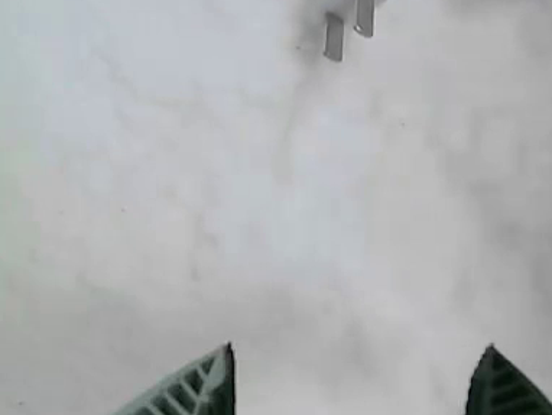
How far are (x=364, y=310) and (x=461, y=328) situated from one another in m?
0.026

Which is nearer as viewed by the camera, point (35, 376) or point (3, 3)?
point (35, 376)

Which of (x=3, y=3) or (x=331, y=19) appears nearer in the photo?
(x=331, y=19)

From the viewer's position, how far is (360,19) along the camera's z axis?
175 millimetres

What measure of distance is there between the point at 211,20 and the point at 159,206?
0.059 metres

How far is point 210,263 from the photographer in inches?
7.29

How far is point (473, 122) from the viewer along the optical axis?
0.185 metres

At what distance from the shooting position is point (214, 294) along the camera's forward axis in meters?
0.183

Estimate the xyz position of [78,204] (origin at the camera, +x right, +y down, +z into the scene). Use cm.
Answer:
(-5.8, -0.1, 19.4)

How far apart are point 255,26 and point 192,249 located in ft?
0.227

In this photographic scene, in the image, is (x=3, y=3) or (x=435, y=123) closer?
(x=435, y=123)

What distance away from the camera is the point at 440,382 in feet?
0.561

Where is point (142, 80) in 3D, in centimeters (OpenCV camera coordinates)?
(-4.0, -3.8, 20.0)

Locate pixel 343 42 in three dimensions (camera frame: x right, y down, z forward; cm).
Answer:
(2.0, -4.8, 19.5)

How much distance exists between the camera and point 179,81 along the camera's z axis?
0.198m

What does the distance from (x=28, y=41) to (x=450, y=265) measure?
14.5cm

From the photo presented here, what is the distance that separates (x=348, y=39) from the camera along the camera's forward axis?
19.5 cm

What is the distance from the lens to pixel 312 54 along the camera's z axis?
0.195m

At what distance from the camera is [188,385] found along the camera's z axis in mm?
113

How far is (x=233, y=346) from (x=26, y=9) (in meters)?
0.124

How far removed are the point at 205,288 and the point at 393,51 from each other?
8.7 centimetres
